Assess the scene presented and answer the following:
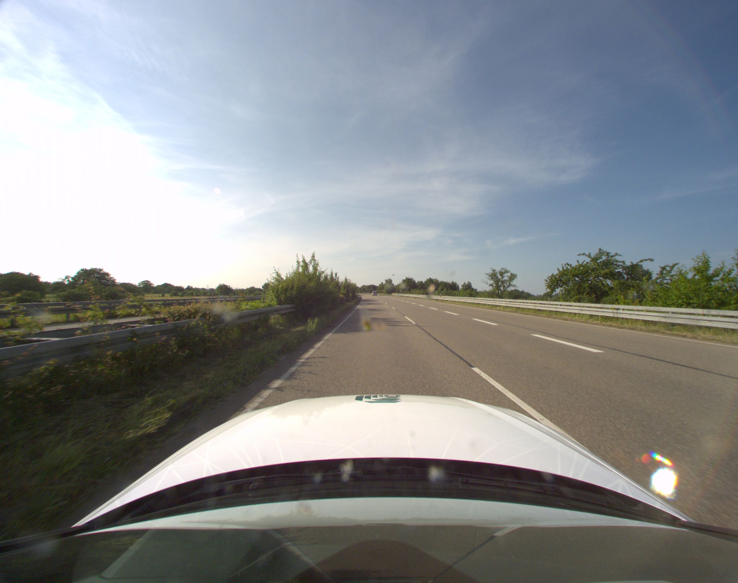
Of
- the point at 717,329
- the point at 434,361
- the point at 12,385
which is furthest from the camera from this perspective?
the point at 717,329

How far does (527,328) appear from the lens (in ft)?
38.8

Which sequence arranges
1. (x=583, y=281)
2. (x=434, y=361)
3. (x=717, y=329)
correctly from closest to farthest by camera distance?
1. (x=434, y=361)
2. (x=717, y=329)
3. (x=583, y=281)

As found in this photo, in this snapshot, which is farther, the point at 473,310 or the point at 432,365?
the point at 473,310

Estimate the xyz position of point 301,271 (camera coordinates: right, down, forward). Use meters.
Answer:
(-3.94, -0.99, 15.03)

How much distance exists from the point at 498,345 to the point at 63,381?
341 inches

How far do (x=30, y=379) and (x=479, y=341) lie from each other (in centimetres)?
885

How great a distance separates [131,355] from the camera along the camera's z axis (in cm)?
398

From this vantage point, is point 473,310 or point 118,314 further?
point 473,310

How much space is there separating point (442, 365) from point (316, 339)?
15.5ft

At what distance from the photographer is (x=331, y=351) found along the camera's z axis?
7224 mm

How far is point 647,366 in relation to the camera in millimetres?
5624

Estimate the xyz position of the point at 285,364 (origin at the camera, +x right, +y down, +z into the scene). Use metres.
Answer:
(-1.95, 1.61, 6.06)

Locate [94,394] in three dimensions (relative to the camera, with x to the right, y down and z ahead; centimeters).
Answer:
(-339, 125, 334)

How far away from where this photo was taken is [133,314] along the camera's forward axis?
16.7 ft

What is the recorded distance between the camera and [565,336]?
31.2 ft

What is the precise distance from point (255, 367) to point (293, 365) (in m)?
0.90

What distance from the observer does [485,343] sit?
828 cm

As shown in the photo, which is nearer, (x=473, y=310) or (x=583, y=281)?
(x=473, y=310)

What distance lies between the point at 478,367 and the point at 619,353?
410 centimetres

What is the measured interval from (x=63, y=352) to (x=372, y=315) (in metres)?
16.3

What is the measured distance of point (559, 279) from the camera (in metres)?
31.7

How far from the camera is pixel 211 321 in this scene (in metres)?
5.54
